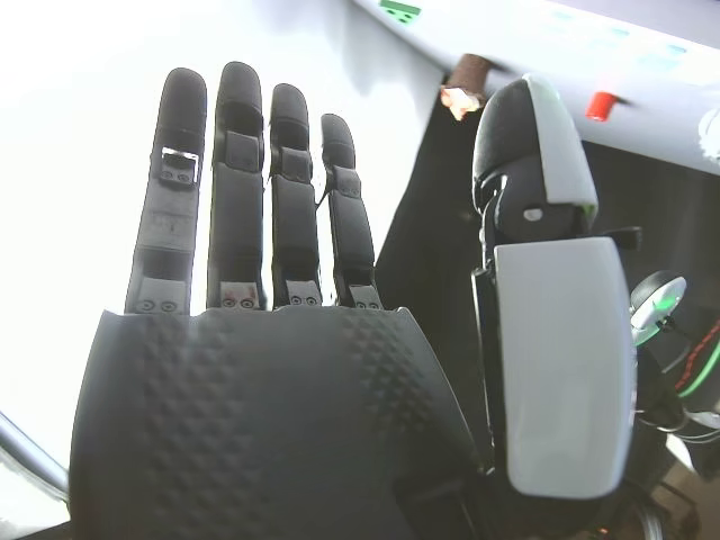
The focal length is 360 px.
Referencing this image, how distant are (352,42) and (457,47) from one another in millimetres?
147

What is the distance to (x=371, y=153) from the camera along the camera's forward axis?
1.915 feet

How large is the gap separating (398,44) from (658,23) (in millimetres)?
393

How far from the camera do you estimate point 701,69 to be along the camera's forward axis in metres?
0.25

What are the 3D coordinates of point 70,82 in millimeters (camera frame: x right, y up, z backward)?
(-256, 182, -296)

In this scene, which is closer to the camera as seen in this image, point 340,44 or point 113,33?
point 113,33

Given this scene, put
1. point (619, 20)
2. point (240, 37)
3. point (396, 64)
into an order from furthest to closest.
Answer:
point (396, 64) → point (240, 37) → point (619, 20)

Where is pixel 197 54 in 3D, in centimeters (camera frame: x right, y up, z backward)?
(-16.8, 24.1, -35.4)

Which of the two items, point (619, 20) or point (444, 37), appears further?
point (444, 37)

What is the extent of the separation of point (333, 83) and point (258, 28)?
125mm

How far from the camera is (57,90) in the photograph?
0.29 meters

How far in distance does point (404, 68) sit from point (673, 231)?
59.0 cm

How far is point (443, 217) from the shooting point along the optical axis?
0.71 metres

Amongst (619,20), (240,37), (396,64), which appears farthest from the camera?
(396,64)

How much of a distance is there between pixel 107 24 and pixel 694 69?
19.05 inches

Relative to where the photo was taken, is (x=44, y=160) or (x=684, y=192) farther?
(x=684, y=192)

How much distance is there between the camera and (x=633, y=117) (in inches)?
19.47

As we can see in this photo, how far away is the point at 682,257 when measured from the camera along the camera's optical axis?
654 millimetres

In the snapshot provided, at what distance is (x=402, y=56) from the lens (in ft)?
1.81

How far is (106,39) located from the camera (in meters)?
0.30

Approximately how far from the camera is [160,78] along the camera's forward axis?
34.0 centimetres

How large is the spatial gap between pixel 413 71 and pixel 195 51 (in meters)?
0.36

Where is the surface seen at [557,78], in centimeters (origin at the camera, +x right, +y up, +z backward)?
(26.3, 28.5, -46.4)
